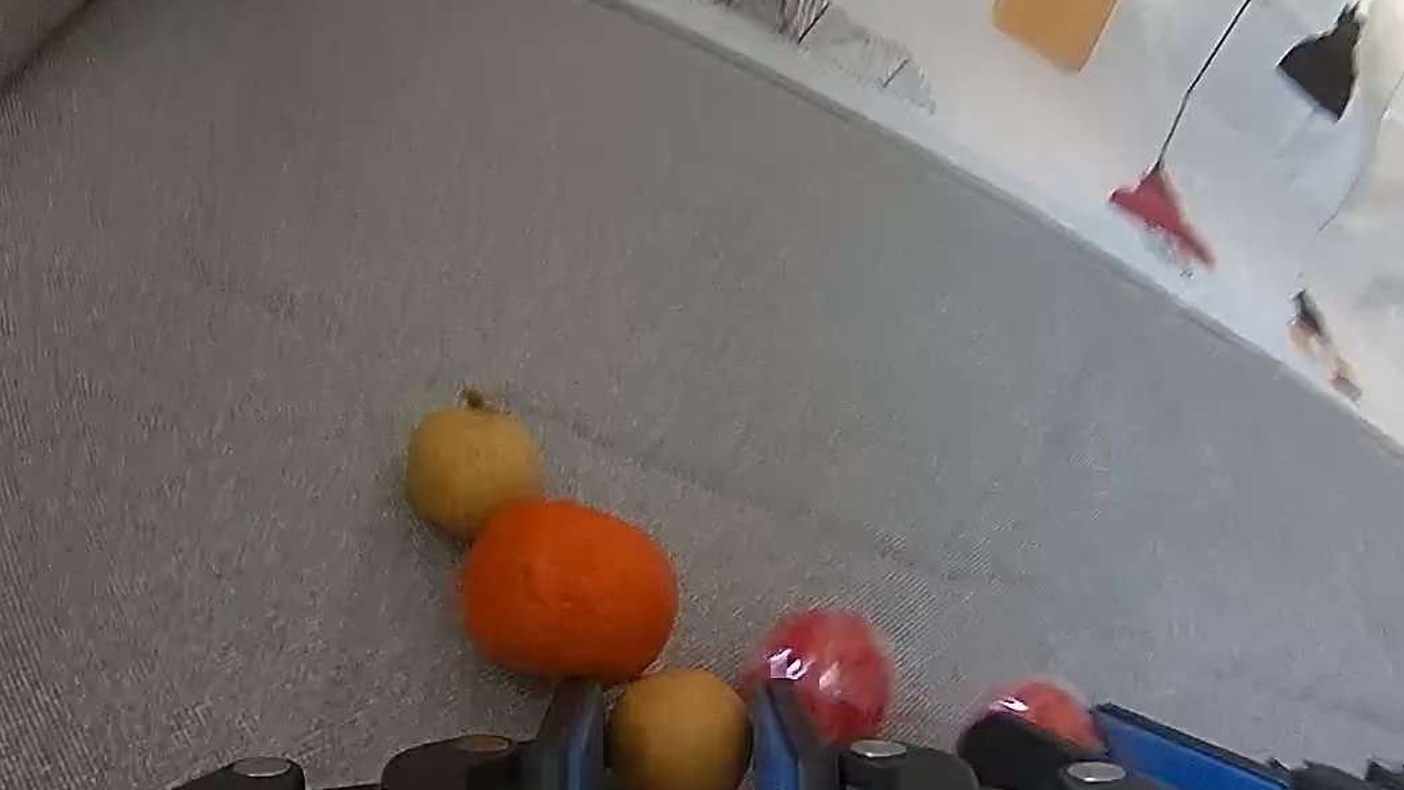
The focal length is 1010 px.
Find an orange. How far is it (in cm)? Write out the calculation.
Pixel: (558, 585)
Edges: (459, 579), (676, 601)
Size in pixels = sqrt((676 - 459)^2 + (601 - 579)^2) = 218 px
Actual size: about 3.8 cm
Depth = focal length * actual size / size in pixels = 1010 * 3.8 / 218 = 17.6 cm
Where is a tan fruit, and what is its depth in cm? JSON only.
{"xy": [678, 731], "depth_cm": 14.7}
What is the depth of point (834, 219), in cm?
32.9
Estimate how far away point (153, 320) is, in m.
0.179
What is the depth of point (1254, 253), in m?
0.506
